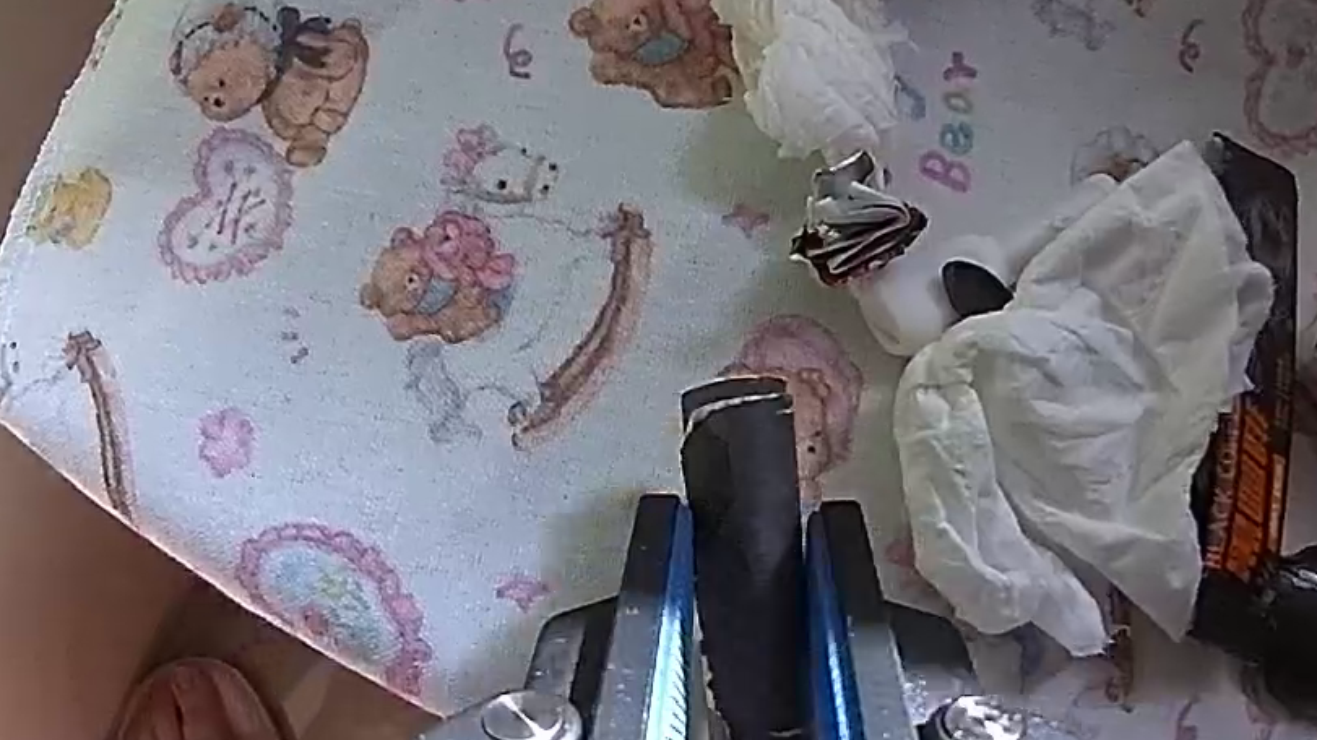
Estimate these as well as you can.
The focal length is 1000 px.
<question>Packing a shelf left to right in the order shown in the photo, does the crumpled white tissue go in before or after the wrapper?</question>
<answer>after</answer>
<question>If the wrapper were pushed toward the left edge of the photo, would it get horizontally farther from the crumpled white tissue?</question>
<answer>yes</answer>
